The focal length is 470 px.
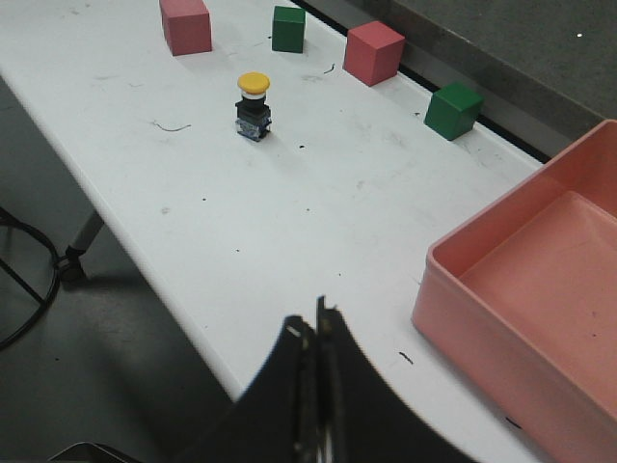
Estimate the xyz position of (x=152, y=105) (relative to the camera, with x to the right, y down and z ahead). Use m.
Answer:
(-0.200, -0.150, 0.626)

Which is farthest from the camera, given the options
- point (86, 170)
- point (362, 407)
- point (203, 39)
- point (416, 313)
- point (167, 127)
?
point (203, 39)

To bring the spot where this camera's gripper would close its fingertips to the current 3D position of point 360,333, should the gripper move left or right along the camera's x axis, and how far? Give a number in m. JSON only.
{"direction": "right", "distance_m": 0.047}

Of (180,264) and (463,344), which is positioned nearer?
(463,344)

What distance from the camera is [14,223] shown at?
1290mm

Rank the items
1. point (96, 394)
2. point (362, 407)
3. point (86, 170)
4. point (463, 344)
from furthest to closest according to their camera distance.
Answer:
1. point (96, 394)
2. point (86, 170)
3. point (463, 344)
4. point (362, 407)

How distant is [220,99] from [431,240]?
34.2 cm

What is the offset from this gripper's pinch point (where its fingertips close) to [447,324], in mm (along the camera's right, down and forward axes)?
(114, 54, 277)

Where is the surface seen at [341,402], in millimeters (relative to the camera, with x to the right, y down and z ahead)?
(6, 29, 75)

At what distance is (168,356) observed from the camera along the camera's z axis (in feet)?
3.82

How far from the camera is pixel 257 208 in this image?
1.722 feet

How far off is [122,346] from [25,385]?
21.7 cm

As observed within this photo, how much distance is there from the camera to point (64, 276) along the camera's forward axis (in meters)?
1.26

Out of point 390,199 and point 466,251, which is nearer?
point 466,251

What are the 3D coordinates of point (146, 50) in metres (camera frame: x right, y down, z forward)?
(-0.236, -0.251, 0.709)

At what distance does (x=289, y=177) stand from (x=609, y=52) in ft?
1.50

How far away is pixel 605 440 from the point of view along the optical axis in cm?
31.2

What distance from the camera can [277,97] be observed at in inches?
26.11

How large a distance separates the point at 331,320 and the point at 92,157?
52.0 cm

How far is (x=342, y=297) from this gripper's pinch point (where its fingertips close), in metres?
0.35

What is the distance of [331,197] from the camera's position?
54.6 cm

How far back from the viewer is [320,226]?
51.6 centimetres

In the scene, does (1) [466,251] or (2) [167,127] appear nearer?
(1) [466,251]

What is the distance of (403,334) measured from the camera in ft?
1.43

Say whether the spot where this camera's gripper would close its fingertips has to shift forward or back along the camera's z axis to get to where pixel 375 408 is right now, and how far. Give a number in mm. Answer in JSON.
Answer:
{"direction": "back", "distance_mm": 43}

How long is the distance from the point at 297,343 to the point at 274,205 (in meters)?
0.44

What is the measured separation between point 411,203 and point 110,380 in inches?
35.27
